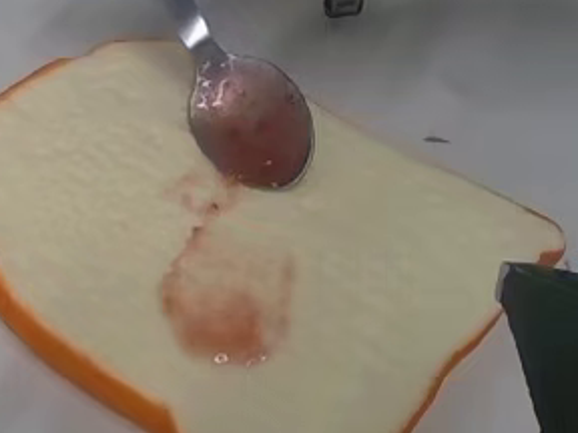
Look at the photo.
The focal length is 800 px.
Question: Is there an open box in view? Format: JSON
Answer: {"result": false}

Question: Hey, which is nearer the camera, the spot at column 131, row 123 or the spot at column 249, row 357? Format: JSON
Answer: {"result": "spot at column 249, row 357"}

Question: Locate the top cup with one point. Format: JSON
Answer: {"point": null}

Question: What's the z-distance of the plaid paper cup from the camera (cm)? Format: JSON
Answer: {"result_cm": null}

